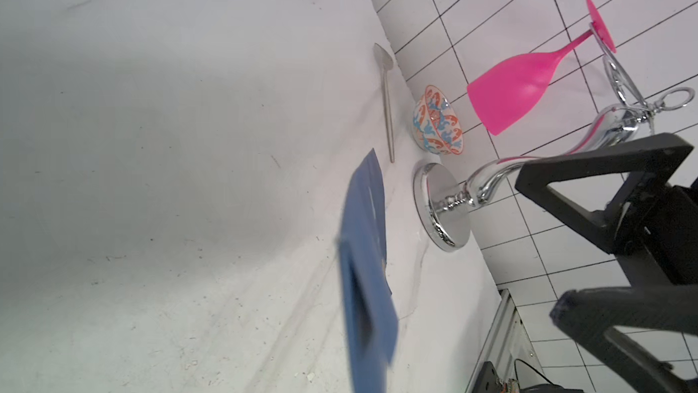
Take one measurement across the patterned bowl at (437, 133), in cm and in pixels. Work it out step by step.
True size ≈ 11.7 cm
Opposite edges: (437, 88), (437, 153)
Apparent size = 153 − 88 = 65 px
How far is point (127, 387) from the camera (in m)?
0.207
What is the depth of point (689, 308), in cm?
10.5
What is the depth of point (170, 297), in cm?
23.9
